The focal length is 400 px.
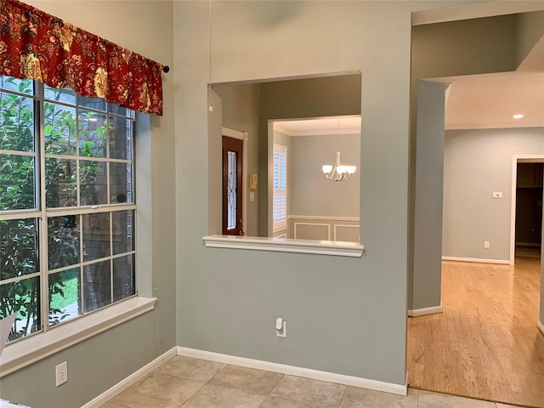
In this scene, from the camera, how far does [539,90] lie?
180 inches

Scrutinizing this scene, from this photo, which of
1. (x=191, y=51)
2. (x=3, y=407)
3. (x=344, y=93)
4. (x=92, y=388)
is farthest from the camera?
(x=344, y=93)

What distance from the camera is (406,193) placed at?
2.62 m

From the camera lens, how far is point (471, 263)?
711 cm

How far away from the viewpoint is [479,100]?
5.12m

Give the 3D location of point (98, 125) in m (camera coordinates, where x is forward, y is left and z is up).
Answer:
(2.64, 1.16, 0.52)

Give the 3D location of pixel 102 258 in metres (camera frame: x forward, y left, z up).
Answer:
(2.69, 1.15, -0.37)

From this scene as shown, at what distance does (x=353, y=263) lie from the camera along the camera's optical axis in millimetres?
2764

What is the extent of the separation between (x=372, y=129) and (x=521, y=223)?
8287 mm

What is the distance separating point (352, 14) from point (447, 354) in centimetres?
280

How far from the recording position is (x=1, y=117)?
2.03 metres

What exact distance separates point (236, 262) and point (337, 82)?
8.88 ft

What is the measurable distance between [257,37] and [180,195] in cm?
137

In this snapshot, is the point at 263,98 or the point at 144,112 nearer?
the point at 144,112

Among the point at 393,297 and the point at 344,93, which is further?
the point at 344,93

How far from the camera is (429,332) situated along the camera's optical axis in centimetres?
387

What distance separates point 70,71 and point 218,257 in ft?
5.45

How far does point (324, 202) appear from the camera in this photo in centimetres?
766

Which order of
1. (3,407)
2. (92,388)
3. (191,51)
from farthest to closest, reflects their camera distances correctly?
1. (191,51)
2. (92,388)
3. (3,407)

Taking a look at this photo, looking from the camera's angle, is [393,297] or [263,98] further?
[263,98]

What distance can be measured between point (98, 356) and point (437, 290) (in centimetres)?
357

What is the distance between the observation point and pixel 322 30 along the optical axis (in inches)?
109

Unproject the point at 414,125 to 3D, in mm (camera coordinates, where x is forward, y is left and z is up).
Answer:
(4332, -1557, 860)
